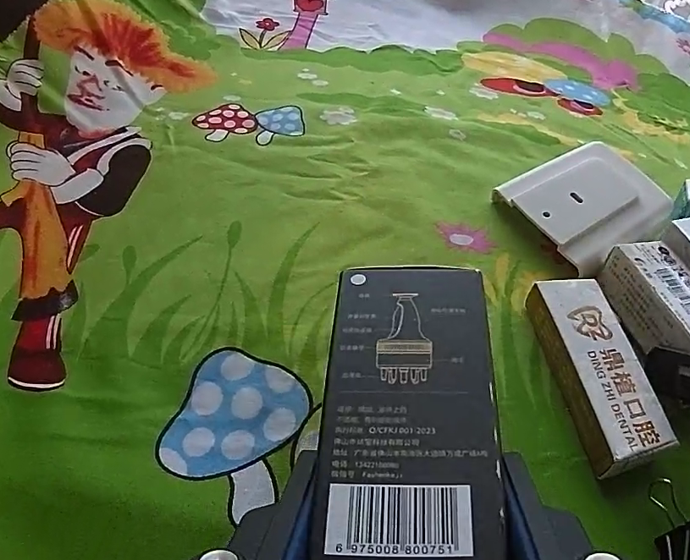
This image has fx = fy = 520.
How far off is the spot at pixel (287, 55) from whoever took this picture?
(A) 351 millimeters (B) 228 millimeters
(A)
How far is the spot at pixel (462, 349) from me, looking through this camera?
(A) 116 millimeters (B) 69 millimeters
(A)
depth from camera for the spot at pixel (293, 545)
(A) 166 millimeters (B) 83 millimeters
(B)
Which has the larger depth value, the spot at pixel (238, 107) or the spot at pixel (118, 553)?
(A) the spot at pixel (118, 553) (B) the spot at pixel (238, 107)
(B)
distance from camera to the spot at pixel (7, 285)?
(A) 100 millimeters (B) 189 millimeters
(B)
what is distance of the spot at pixel (334, 481) to the camera
(A) 96 millimeters (B) 39 millimeters (C) 61 millimeters
(A)
distance the spot at pixel (118, 553) and the spot at pixel (462, 349)
(A) 58 millimeters (B) 116 millimeters
(B)
